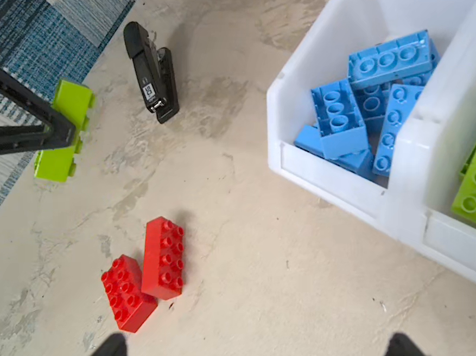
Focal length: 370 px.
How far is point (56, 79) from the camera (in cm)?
72.6
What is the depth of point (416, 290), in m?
0.237
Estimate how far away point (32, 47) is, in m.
0.686
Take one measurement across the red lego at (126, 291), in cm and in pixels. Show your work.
Actual size: about 6.4 cm
Edges: (112, 265), (142, 322)
Size in the image = sqrt((142 - 112)^2 + (322 - 265)^2) = 64 px
